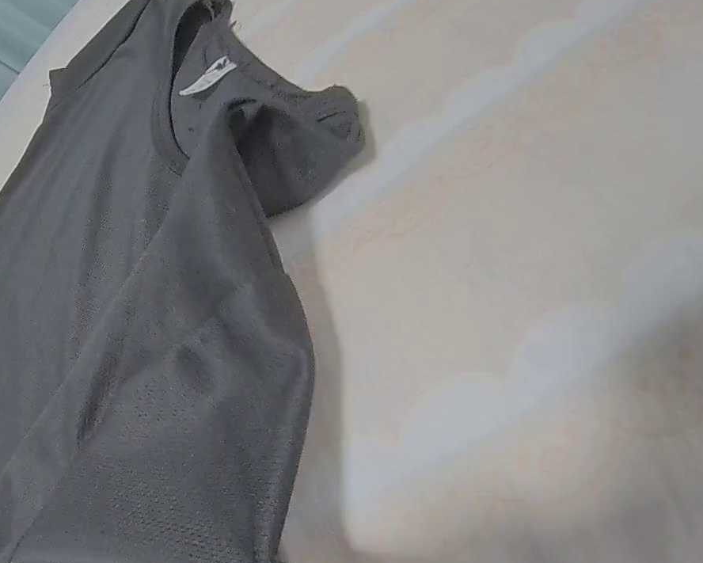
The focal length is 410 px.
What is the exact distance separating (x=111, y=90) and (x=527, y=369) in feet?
1.112

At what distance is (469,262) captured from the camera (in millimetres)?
106

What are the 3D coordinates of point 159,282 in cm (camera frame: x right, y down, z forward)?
(-6.5, -0.1, 13.0)

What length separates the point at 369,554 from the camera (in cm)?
8.4

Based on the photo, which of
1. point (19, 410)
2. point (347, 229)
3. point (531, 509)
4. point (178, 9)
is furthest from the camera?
point (178, 9)

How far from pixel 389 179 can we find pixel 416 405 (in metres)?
0.068

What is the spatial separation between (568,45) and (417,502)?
13.8 centimetres

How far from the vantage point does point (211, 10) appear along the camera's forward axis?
240 millimetres

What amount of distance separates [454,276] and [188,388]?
0.080 metres

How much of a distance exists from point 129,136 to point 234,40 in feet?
0.275

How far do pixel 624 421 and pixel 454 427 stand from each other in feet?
0.120

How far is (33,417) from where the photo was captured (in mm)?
158

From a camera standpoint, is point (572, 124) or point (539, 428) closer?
point (539, 428)

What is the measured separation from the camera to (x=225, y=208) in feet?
0.409

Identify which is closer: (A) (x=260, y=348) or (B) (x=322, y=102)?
(A) (x=260, y=348)

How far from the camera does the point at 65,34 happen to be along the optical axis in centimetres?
67.1

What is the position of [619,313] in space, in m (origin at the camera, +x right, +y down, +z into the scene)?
(0.059, 0.005, 0.085)

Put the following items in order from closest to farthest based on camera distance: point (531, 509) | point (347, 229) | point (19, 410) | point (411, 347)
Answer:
1. point (531, 509)
2. point (411, 347)
3. point (347, 229)
4. point (19, 410)

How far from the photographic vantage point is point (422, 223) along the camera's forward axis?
0.117 metres

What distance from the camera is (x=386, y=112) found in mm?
141

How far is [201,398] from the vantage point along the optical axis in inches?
4.24

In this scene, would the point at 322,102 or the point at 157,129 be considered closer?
the point at 322,102

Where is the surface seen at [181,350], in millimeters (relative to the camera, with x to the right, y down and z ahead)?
(-52, 21, 118)
